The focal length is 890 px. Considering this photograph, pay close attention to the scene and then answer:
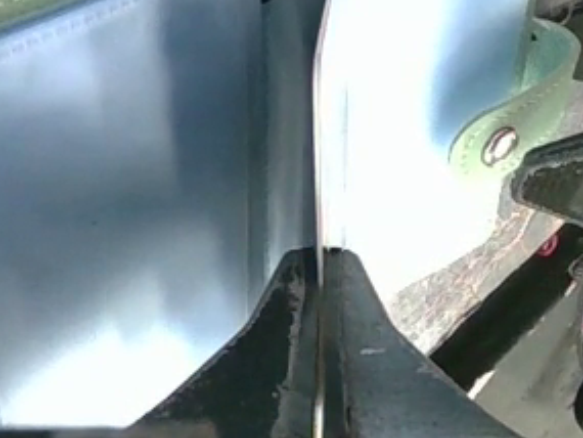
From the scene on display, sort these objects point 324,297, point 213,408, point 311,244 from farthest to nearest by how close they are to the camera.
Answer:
point 311,244
point 324,297
point 213,408

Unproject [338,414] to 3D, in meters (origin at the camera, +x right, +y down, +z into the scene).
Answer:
(0.004, 0.018, 0.083)

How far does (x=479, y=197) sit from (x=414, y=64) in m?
0.052

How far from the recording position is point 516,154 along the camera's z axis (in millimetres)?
213

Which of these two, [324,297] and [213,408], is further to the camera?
[324,297]

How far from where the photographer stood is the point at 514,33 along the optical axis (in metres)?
0.195

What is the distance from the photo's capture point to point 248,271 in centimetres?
18.1

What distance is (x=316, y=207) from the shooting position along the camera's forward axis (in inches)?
6.36

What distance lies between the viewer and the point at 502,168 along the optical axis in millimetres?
214

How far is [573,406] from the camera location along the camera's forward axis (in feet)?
1.095

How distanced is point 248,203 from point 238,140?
0.015m

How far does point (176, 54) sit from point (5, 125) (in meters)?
0.030

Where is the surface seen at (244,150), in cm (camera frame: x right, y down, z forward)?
(-0.9, -1.3, 16.5)

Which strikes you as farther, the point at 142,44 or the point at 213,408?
the point at 142,44

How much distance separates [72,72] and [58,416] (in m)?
0.065

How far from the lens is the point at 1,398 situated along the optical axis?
15.1 cm

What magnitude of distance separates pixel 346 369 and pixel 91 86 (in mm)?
65

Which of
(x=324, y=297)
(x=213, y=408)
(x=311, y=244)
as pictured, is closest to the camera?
(x=213, y=408)

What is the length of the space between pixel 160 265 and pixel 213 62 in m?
0.038

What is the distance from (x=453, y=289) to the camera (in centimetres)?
24.4

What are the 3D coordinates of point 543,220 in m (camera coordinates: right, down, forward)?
(0.076, 0.000, 0.264)

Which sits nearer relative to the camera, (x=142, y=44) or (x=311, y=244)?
(x=142, y=44)

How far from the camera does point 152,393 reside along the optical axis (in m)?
0.177
